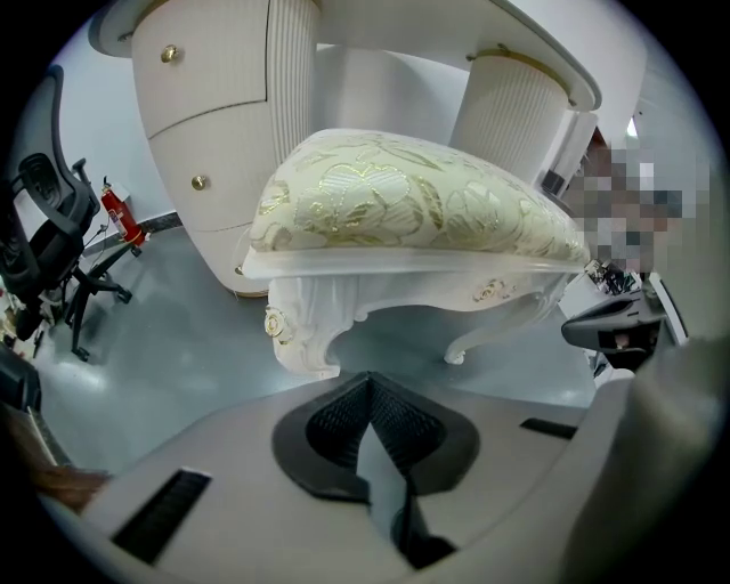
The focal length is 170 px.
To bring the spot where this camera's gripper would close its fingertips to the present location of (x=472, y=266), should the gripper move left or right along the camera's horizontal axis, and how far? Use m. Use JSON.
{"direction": "right", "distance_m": 0.055}

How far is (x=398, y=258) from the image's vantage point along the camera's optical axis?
0.08 metres

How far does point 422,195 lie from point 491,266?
2.57 inches

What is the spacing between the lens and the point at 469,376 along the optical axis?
424 mm

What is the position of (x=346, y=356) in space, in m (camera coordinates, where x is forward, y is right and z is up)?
(0.422, -0.050, -0.170)

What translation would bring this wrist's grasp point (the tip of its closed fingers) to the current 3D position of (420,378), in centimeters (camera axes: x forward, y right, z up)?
(30.4, 13.6, -17.9)

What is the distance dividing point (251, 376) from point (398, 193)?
49.3 cm

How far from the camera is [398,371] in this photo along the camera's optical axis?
0.42m

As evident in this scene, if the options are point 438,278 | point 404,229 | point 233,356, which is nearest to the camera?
point 404,229

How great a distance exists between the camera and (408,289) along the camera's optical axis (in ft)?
0.38

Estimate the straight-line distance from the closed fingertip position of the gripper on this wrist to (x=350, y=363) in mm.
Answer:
335

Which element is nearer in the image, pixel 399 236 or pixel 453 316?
pixel 399 236

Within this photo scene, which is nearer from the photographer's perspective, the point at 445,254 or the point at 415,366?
the point at 445,254

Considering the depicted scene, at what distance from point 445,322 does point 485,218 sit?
489 millimetres

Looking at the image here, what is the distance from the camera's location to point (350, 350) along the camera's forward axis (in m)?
0.43

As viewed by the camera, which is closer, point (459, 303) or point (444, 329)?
point (459, 303)

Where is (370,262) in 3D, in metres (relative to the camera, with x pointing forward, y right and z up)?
(0.080, 0.002, 0.013)

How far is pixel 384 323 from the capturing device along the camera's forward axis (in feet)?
1.59

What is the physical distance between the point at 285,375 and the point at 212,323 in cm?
28.5

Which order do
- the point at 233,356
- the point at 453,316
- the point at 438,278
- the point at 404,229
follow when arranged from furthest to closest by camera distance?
1. the point at 453,316
2. the point at 233,356
3. the point at 438,278
4. the point at 404,229

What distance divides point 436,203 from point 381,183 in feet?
0.09

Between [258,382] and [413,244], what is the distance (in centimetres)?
46.9

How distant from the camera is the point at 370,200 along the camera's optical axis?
0.07 m

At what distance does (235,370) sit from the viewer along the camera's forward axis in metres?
0.36

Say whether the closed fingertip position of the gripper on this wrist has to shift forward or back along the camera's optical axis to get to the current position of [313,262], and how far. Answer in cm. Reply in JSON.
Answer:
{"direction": "back", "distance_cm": 3.3}

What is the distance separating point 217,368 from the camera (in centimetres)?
35.2

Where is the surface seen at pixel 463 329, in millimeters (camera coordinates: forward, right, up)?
(502, 314, -125)
